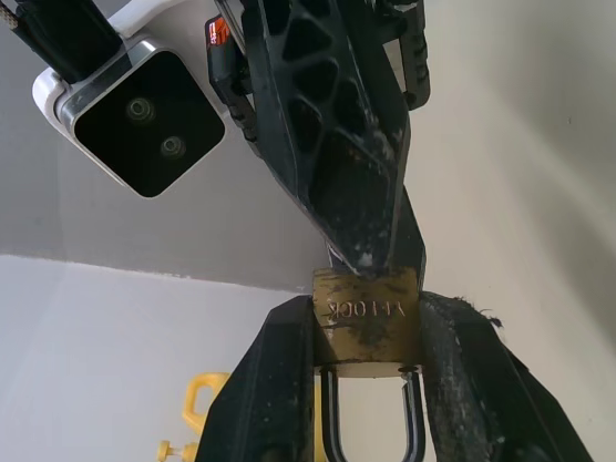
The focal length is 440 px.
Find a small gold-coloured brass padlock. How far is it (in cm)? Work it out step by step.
Location: (368, 337)
Opposite edges: (318, 323), (419, 322)
Apparent span = √((419 - 318)² + (323 - 322)²) = 101 px
Physical span ≈ 2.1 cm
Depth = focal length × physical span / apparent span = 440 × 2.1 / 101 = 9.1 cm
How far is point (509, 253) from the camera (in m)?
0.267
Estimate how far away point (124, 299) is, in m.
0.829
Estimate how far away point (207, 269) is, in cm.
88.1
